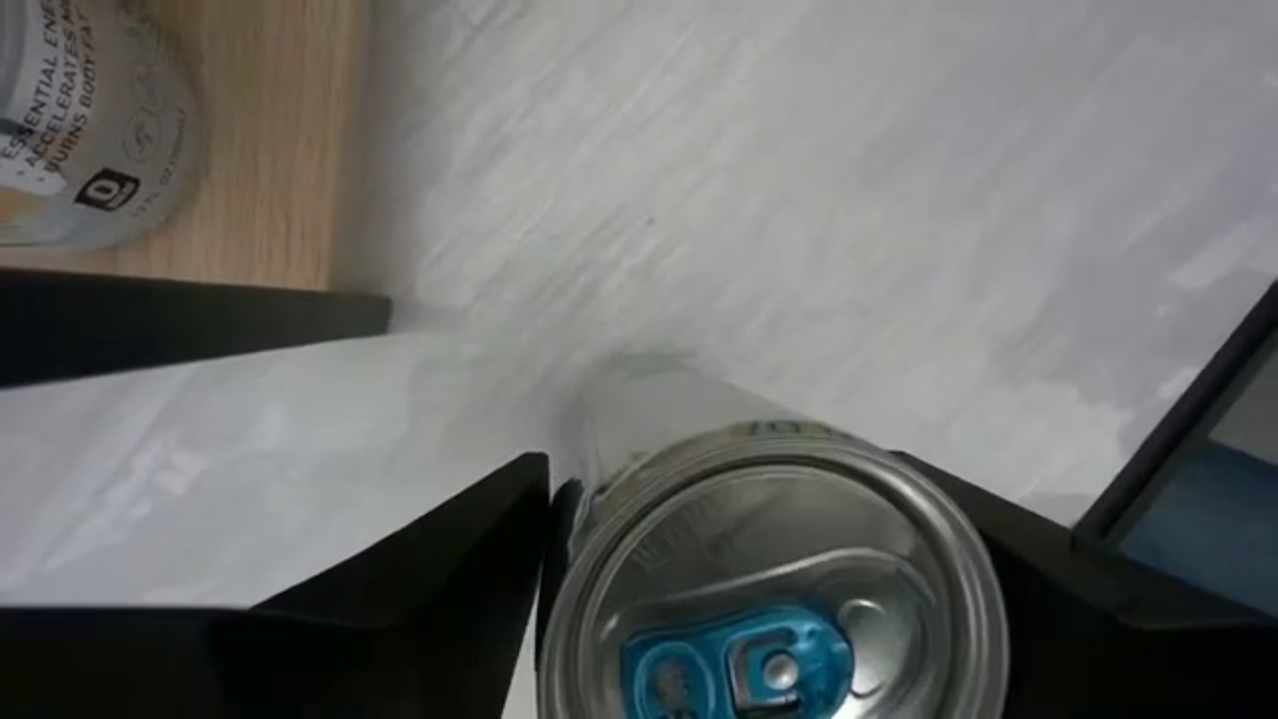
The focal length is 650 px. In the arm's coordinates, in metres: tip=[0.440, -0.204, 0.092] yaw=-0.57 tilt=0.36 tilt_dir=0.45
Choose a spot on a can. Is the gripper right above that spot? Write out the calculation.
Can: pixel (779, 588)
Where the gripper would land: (704, 478)
Error right in the picture ≈ -0.001 m
Error up in the picture ≈ -0.006 m
Picture right, in the arm's axes = (cos(yaw), sin(yaw)) = (cos(-0.57), sin(-0.57)) = (0.842, -0.540)
Picture up, in the arm's axes = (-sin(yaw), cos(yaw)) = (0.540, 0.842)
Move = error right × picture right + error up × picture up = -0.001 × (0.842, -0.540) + (-0.006) × (0.540, 0.842) = (-0.004, -0.005) m
New position = tip + move = (0.440, -0.204) + (-0.004, -0.005) = (0.436, -0.209) m
Length of the move = √((-0.004)² + (-0.005)²) = 0.006 m
Lined up (within 0.02 m)? 0.006 < 0.02, so yes
